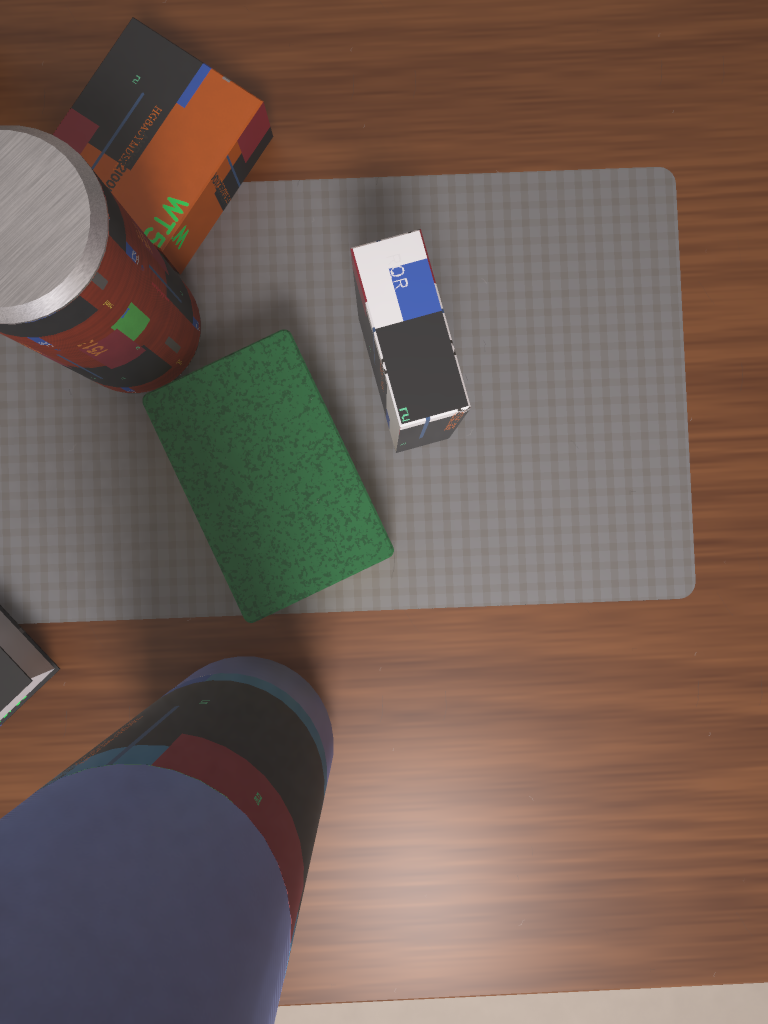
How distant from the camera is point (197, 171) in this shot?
0.313 metres

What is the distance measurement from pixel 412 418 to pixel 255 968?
17.5 centimetres

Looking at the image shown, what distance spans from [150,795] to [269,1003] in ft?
0.172

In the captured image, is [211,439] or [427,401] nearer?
[427,401]

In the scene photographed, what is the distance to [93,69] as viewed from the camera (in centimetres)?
34.5

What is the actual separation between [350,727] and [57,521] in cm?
17.8

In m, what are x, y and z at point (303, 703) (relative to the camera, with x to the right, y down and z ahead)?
(-0.036, 0.086, 0.303)

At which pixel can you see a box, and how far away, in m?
(408, 340), 0.253 m

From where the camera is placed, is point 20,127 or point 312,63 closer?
point 20,127

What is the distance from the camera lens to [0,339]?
34.1cm

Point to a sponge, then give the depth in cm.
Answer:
(267,475), 29.9 cm

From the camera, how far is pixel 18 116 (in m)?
0.344

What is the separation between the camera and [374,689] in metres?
0.337

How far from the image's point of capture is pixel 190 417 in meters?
0.300

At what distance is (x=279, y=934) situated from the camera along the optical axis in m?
0.166

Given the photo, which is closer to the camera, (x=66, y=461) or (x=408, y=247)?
(x=408, y=247)

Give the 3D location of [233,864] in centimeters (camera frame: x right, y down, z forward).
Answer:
(-3.5, 8.3, 15.9)

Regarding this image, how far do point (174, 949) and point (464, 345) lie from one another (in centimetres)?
28.3

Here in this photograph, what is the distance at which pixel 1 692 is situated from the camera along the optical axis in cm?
30.9
